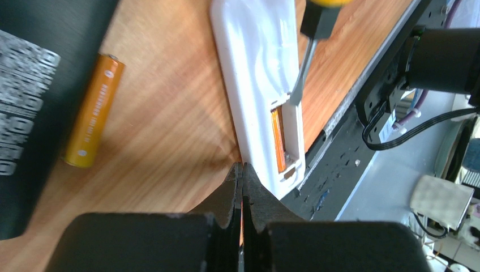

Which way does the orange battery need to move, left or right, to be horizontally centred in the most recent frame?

right

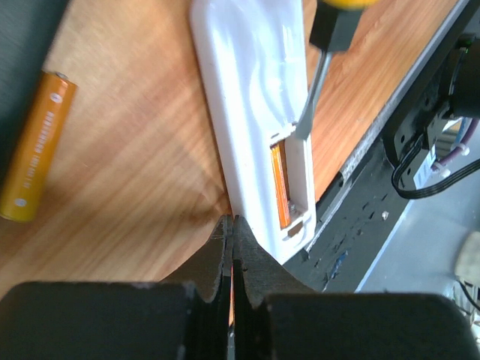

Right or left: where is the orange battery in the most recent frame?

left

